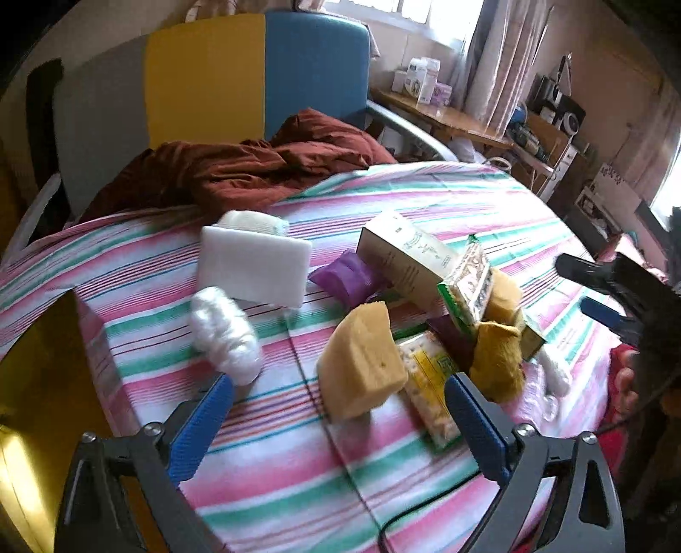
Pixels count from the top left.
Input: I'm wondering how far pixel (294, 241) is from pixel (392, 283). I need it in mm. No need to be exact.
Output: 102 mm
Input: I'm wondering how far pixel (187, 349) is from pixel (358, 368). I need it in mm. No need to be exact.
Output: 145 mm
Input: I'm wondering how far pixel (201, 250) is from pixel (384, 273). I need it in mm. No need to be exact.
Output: 169 mm
